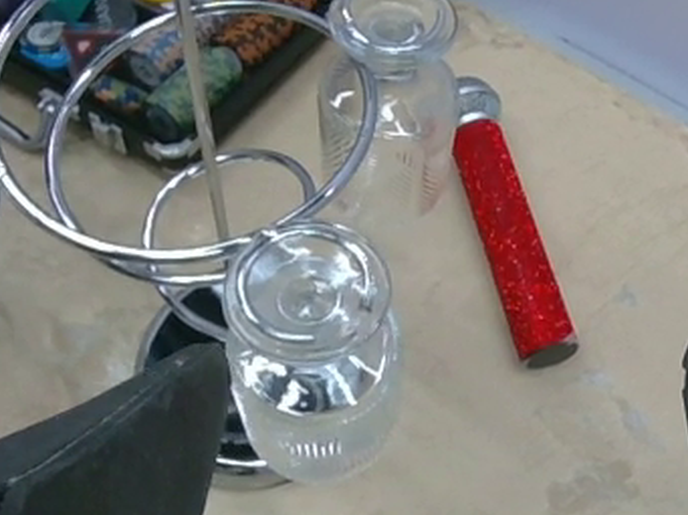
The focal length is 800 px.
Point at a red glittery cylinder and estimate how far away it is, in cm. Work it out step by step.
Location: (509, 237)
Edges: (485, 251), (539, 234)
Size in pixels = √((539 − 485)² + (251 − 234)²) = 57 px
Actual size ≈ 3.8 cm
Distance = focal length × actual size / size in pixels = 800 × 3.8 / 57 = 53.3 cm
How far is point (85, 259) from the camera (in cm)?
52.8
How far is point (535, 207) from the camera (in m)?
0.594
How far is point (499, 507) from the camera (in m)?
0.470
